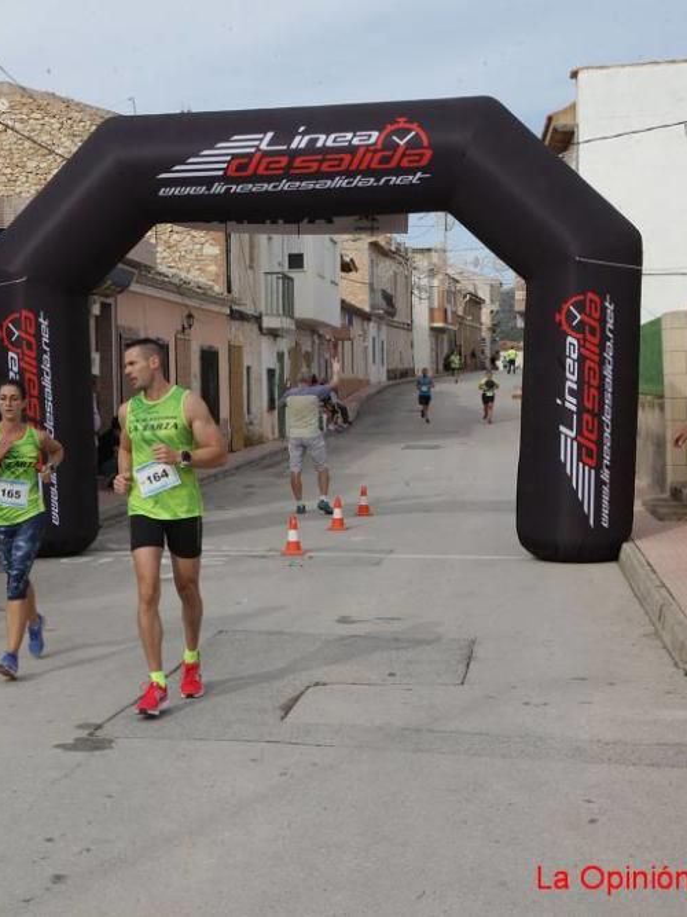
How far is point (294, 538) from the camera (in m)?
12.38
